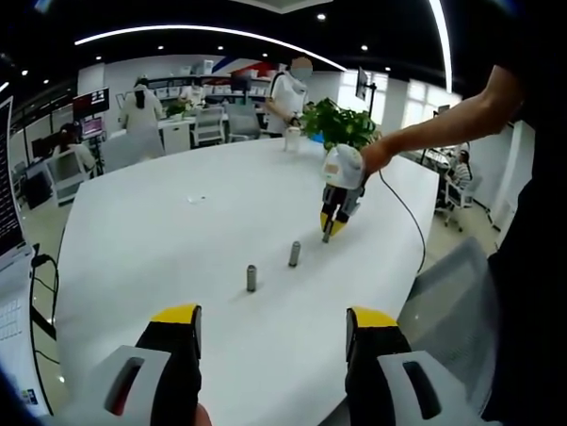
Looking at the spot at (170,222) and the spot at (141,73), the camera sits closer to the spot at (170,222).
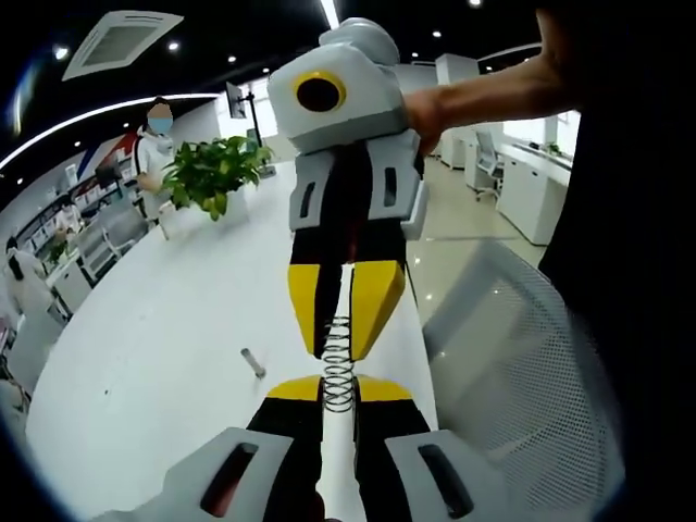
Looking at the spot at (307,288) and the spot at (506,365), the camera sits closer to the spot at (307,288).
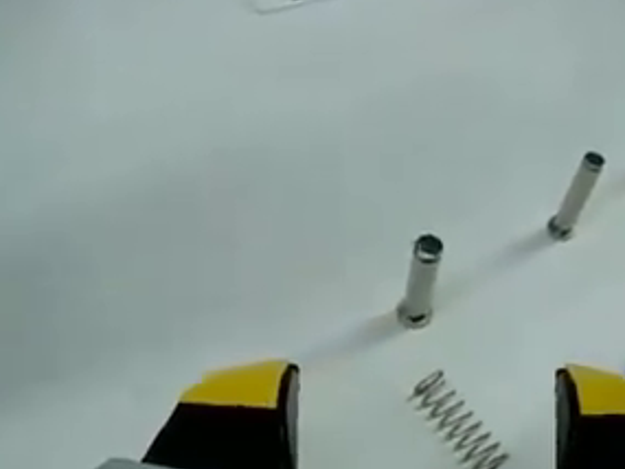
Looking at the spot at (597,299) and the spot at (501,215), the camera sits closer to the spot at (597,299).
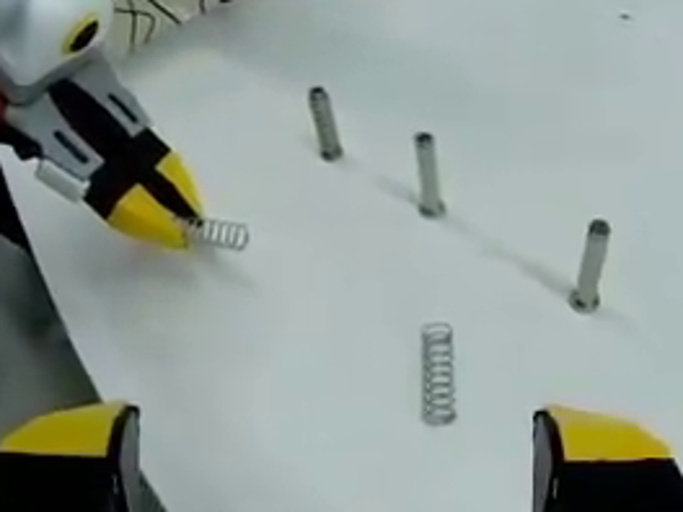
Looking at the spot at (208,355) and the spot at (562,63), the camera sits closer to the spot at (208,355).
